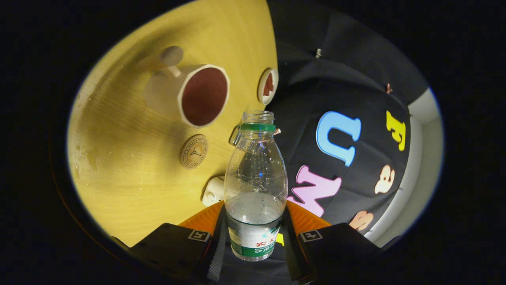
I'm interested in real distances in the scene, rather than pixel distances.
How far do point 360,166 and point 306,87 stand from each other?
68.9cm

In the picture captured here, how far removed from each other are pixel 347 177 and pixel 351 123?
0.384 meters

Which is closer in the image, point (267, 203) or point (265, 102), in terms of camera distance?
point (267, 203)

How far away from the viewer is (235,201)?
3.98 inches

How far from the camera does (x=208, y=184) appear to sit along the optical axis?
1.254 ft

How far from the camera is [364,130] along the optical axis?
628 millimetres

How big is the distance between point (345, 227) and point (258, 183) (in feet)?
0.275

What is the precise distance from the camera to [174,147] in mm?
250

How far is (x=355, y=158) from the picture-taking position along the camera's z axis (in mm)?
614

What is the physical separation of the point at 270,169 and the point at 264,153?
0.048 ft

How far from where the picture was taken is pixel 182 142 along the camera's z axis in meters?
0.270

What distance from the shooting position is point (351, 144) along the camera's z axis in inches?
24.93

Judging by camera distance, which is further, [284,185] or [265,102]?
[265,102]

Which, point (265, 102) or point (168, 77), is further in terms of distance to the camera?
point (265, 102)

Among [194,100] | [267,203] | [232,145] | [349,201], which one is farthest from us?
[349,201]

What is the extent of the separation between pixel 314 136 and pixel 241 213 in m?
0.690

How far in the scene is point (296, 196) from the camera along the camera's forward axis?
63.9 centimetres

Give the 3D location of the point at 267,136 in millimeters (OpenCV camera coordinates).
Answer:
(9, -11, 105)

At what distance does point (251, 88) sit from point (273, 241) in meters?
0.565

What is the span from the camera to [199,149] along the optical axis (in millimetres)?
326

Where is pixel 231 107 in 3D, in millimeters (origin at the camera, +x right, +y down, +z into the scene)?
(-87, -161, 427)

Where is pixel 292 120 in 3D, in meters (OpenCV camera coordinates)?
(0.204, -0.181, 0.721)

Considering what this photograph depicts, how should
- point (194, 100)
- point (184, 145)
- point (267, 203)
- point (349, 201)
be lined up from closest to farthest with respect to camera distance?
point (267, 203) → point (194, 100) → point (184, 145) → point (349, 201)
